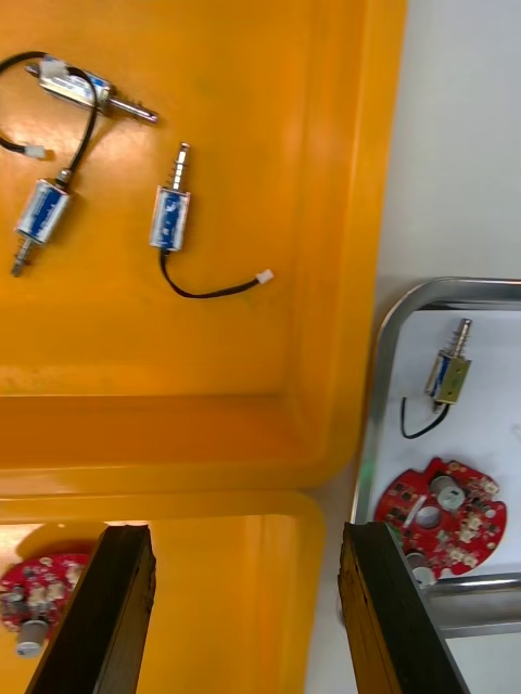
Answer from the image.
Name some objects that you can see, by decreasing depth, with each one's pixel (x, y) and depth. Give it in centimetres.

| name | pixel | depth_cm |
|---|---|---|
| silver metal tray | [480, 605] | 31.2 |
| orange plastic tray | [238, 573] | 30.1 |
| red circuit board | [459, 541] | 29.6 |
| red circuit board | [40, 588] | 26.7 |
| small metal solenoid | [444, 384] | 25.8 |
| orange plastic tray | [111, 380] | 24.9 |
| small metal solenoid | [172, 205] | 21.2 |
| small metal solenoid | [43, 209] | 20.6 |
| small metal solenoid | [70, 87] | 19.2 |

